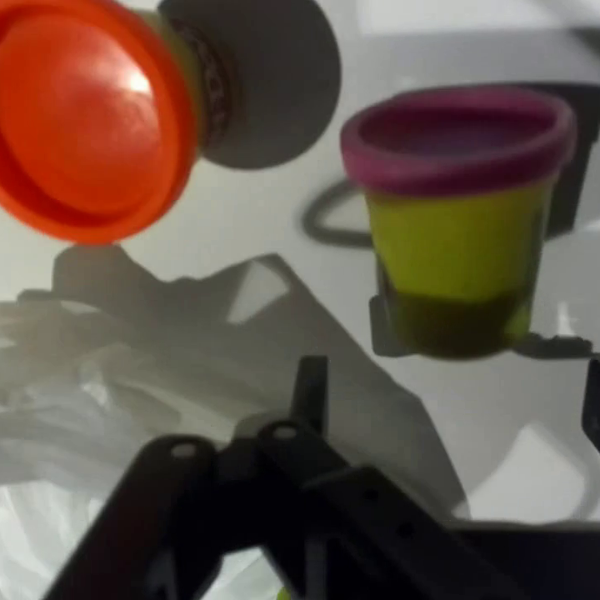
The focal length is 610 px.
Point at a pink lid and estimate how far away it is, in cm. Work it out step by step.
Location: (457, 140)
Opposite edges: (342, 149), (576, 132)
Size in the image = sqrt((576 - 342)^2 + (149 - 132)^2) = 235 px
Real size ≈ 4.7 cm
Distance = focal length * real size / size in the image = 610 * 4.7 / 235 = 12.2 cm
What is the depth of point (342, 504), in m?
0.09
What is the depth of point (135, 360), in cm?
20.3
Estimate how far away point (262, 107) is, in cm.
16.6
